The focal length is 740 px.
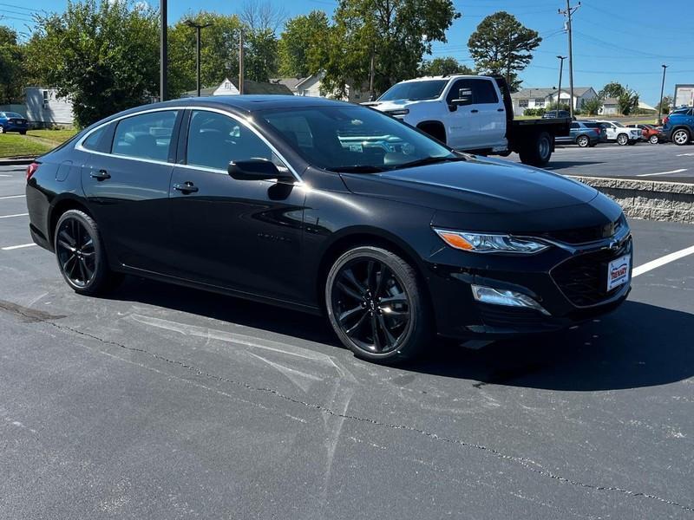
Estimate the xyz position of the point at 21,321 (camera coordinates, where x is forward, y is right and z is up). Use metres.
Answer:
(5.49, -2.41, -0.45)

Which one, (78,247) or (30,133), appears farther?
(30,133)

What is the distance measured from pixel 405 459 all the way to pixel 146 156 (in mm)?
3425

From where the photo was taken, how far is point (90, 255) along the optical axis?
6.02 metres

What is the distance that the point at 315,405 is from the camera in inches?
152

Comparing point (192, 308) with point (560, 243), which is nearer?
point (560, 243)

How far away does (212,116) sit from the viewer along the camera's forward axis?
5.27m

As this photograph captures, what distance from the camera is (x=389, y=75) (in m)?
61.5

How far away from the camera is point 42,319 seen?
554cm

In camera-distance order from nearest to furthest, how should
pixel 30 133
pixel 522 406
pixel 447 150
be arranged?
pixel 522 406 < pixel 447 150 < pixel 30 133

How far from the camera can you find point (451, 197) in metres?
4.16

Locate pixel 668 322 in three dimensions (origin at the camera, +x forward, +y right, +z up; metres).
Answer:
(5.14, 2.23, -0.44)

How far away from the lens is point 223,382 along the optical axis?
4.20 m

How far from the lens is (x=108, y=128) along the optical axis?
6.09 meters

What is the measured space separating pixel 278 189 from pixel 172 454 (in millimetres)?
1944

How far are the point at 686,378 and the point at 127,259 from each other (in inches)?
156

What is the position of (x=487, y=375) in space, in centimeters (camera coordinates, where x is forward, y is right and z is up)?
(424, 80, -66)

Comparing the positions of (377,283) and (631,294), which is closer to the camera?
(377,283)

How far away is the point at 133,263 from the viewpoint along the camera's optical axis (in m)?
5.68

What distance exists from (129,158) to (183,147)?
2.12 feet

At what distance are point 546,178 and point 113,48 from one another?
33.9 meters

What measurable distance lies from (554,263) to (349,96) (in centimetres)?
7618

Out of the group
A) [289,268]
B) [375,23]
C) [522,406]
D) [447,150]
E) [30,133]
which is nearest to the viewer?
[522,406]
